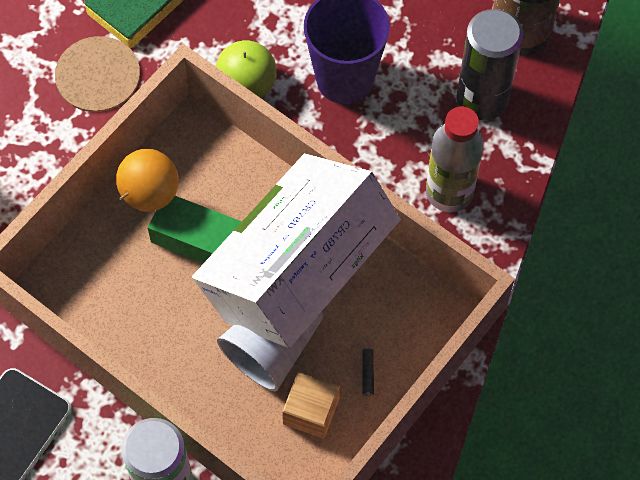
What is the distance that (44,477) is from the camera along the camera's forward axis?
148.4cm

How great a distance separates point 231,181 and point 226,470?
31.3 centimetres

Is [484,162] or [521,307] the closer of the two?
[484,162]

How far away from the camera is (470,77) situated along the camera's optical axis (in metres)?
1.56

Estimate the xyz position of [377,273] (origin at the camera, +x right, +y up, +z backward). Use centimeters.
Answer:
(5.6, -3.2, -156.3)

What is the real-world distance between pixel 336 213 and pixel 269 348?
0.454 ft

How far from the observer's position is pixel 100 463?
4.887ft

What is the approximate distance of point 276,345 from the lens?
4.803ft

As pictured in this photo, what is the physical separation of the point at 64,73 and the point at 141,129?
0.12 meters

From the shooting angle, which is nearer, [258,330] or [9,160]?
[258,330]

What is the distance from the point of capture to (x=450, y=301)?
5.089 feet

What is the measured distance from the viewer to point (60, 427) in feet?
4.92

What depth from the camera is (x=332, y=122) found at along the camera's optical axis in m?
1.63

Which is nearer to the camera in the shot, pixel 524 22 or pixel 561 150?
pixel 524 22

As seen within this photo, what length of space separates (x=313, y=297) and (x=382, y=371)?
0.13 metres

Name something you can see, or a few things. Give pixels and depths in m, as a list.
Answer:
- can (489, 63): 1.525 m
- bottle (455, 161): 1.495 m

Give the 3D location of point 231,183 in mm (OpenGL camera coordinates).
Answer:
(-88, 56, -1601)

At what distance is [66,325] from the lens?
1.46 m
